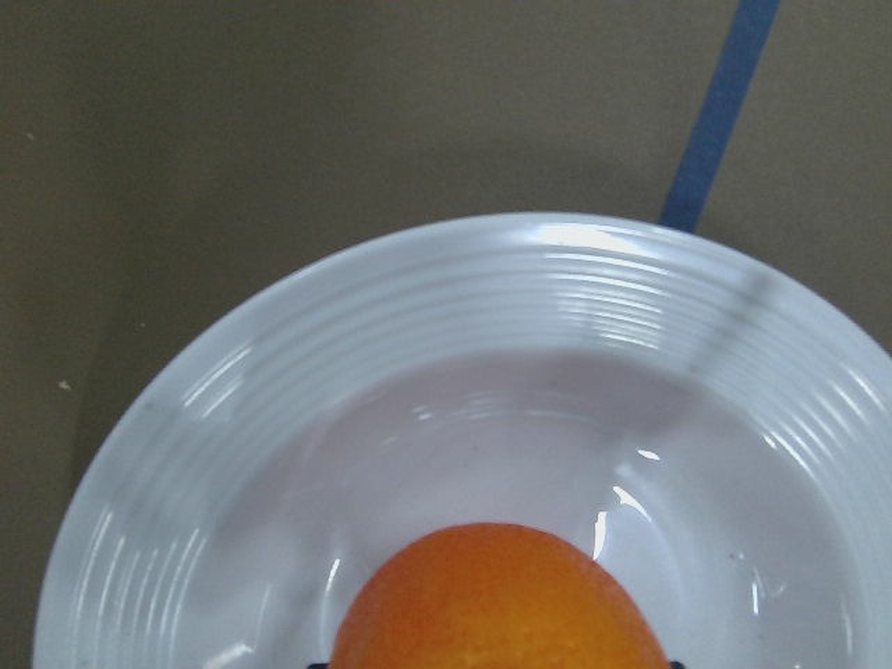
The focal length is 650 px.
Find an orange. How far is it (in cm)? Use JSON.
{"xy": [484, 595], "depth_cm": 11.9}
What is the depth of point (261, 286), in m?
0.164
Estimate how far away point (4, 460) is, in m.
0.166
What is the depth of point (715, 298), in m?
0.134
